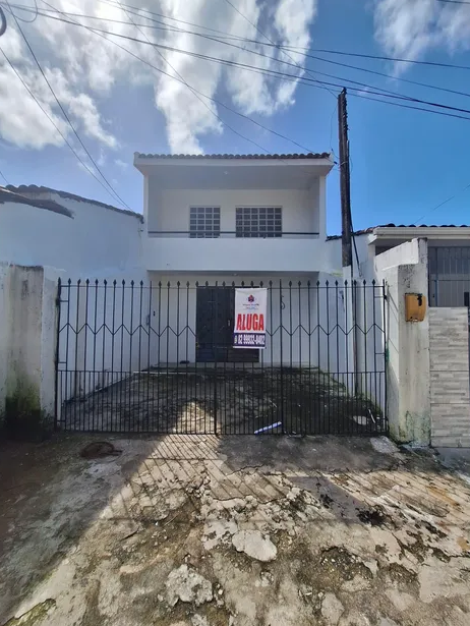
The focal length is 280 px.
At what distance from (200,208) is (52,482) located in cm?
885

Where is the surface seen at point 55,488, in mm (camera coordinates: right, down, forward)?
(-1990, 1935, 3193)

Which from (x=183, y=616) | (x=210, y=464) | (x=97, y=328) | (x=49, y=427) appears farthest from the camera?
(x=97, y=328)

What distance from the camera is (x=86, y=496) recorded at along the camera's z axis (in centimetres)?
304

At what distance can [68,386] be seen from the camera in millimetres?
5833

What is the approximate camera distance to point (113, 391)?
6850mm

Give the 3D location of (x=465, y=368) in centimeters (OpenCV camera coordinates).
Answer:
(328, 79, 403)

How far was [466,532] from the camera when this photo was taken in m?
2.54

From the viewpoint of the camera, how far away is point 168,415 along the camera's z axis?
5269mm

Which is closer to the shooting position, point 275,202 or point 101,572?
point 101,572

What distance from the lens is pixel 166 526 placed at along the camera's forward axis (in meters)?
2.61

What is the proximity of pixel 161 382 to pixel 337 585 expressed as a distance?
6.32m

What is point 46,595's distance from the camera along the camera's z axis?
2017 millimetres

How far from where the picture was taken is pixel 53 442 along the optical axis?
4165 millimetres

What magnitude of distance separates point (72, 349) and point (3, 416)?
72.4 inches

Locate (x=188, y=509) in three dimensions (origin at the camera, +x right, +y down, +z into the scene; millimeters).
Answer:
(-454, 1924, 2827)

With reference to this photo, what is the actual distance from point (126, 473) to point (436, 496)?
3.45 metres

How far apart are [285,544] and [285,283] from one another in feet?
26.6

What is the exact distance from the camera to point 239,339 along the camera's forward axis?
4587 millimetres

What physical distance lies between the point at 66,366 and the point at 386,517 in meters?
5.20

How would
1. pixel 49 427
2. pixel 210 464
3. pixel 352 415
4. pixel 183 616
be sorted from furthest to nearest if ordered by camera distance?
1. pixel 352 415
2. pixel 49 427
3. pixel 210 464
4. pixel 183 616

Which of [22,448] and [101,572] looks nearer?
[101,572]

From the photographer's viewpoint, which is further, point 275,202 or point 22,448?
point 275,202
